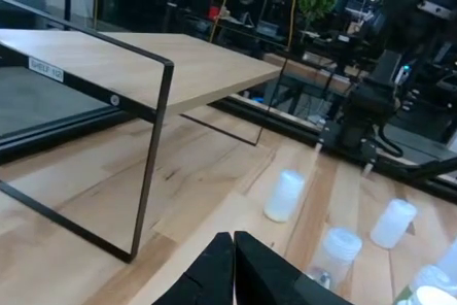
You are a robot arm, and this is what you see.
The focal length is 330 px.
How far forward is the white cap at (343,243), measured from the fingertips along where the gripper points? Give it in m. Round it. Just the number.
0.19

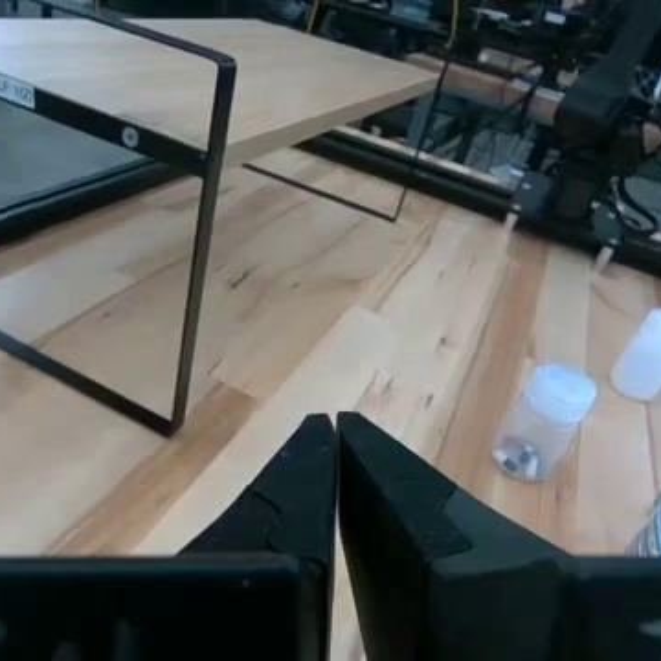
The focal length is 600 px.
How far forward is the white cap at (559,388), measured from the fingertips along where the gripper points? Give it in m. Round it. Just the number.
0.18

